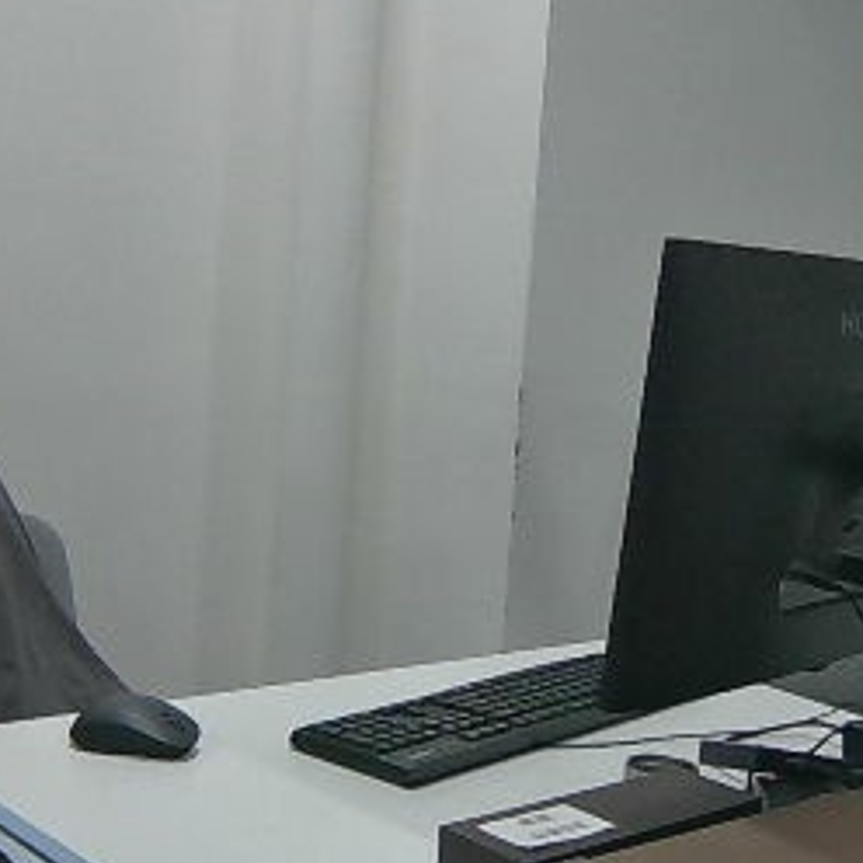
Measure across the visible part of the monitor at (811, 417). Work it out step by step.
True size ≈ 31.5 cm
Edges: (777, 675), (833, 257)
Apparent size = √((833 − 777)² + (675 − 257)²) = 422 px
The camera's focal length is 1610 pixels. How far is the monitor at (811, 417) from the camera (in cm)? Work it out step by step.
Distance = focal length × true size ÷ apparent size = 1610 × 31.5 ÷ 422 = 120.2 cm
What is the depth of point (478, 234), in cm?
253.8
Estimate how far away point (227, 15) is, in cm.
278.8
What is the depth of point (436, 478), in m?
2.597
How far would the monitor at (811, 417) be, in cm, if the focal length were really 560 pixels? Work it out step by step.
Distance = focal length × true size ÷ apparent size = 560 × 31.5 ÷ 422 = 41.8 cm
